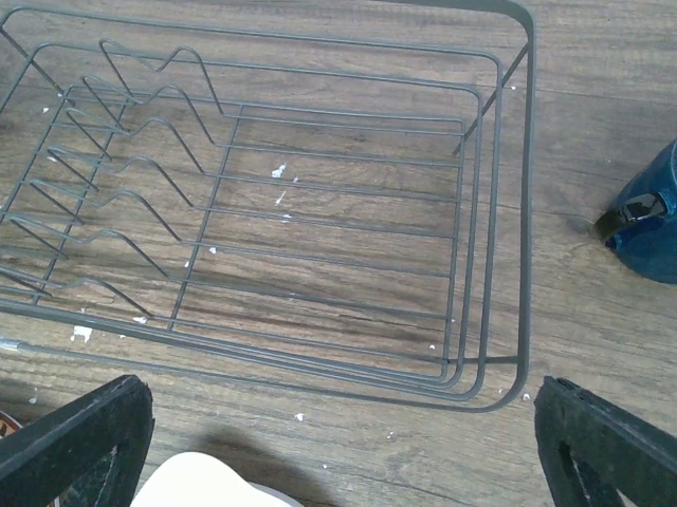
<question>Compared with the spot at pixel (532,33), is the spot at pixel (622,89) closer to the camera?
Options: No | Yes</question>
<answer>No</answer>
<question>Compared with the spot at pixel (273,245), is the spot at pixel (377,401) closer to the camera?
Options: Yes | No</question>
<answer>Yes</answer>
<question>Compared with the spot at pixel (313,221), is the spot at pixel (296,383) closer to the camera?
Options: No | Yes</question>
<answer>Yes</answer>
<question>What's the 3D distance the spot at pixel (622,89) to the spot at pixel (532,33)?
Options: 281 mm | 185 mm</question>
<answer>185 mm</answer>
<question>Please compute the straight-line distance between the spot at pixel (273,245) and the spot at pixel (500,349).
Options: 103 mm | 186 mm</question>
<answer>186 mm</answer>
<question>Depth estimate for the spot at pixel (500,349), please.
Options: 136 mm | 64 mm | 292 mm | 624 mm</question>
<answer>292 mm</answer>
<question>Give an estimate of the distance between the spot at pixel (377,401) and the spot at pixel (296,383).
Options: 20 mm | 34 mm | 57 mm | 12 mm</question>
<answer>57 mm</answer>
